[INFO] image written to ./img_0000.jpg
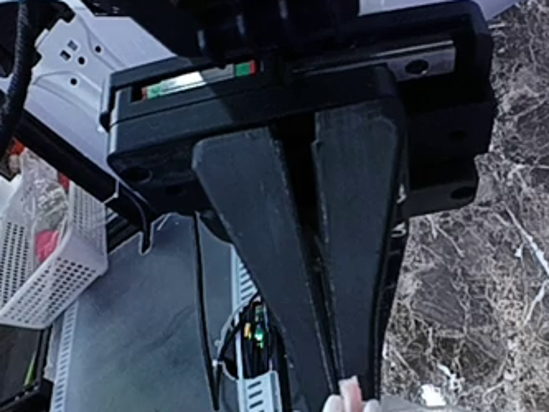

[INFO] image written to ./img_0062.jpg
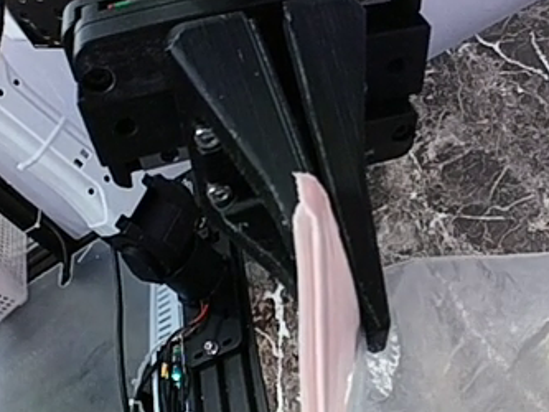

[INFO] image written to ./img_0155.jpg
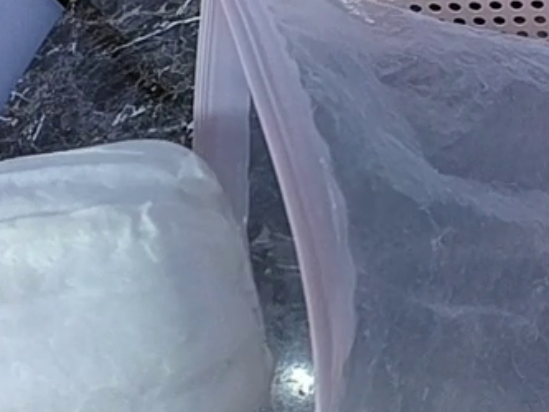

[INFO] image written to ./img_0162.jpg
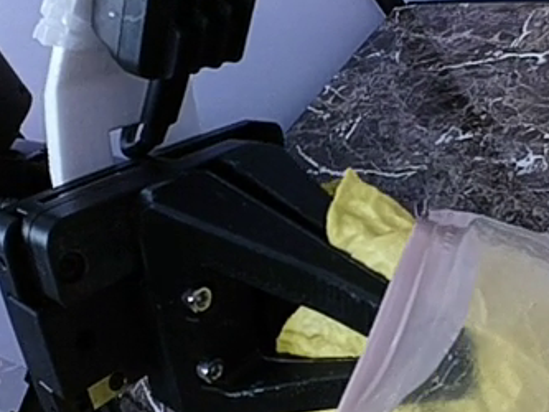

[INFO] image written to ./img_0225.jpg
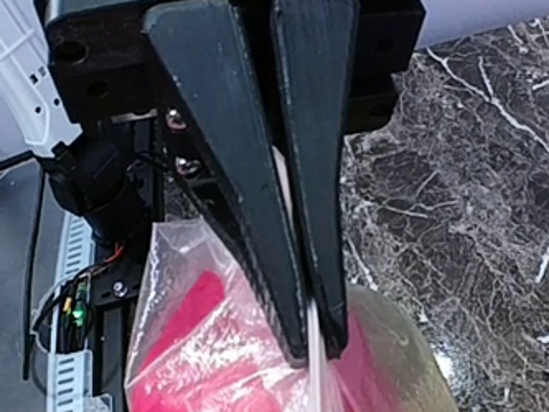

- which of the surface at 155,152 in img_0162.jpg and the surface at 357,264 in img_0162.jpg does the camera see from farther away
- I'd go with the surface at 155,152 in img_0162.jpg.
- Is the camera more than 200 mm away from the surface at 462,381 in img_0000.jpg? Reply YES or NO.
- YES
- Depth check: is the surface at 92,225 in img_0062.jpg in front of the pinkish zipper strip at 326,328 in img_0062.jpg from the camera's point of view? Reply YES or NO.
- NO
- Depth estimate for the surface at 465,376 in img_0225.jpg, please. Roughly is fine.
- I'd estimate 400 mm.
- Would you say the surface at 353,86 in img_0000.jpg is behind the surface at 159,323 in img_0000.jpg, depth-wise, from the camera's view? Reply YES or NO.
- NO
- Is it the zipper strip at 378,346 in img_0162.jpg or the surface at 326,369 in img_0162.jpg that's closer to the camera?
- The zipper strip at 378,346 in img_0162.jpg is closer to the camera.
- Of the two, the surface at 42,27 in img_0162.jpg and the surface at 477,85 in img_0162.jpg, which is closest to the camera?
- The surface at 42,27 in img_0162.jpg.
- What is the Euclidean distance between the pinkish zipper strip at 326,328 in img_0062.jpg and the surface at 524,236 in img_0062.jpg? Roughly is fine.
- 394 mm
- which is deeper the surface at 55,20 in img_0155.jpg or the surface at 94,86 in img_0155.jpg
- That's the surface at 55,20 in img_0155.jpg.
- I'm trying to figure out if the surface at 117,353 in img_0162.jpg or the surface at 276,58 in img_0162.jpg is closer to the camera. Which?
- The surface at 117,353 in img_0162.jpg, by the look of it.
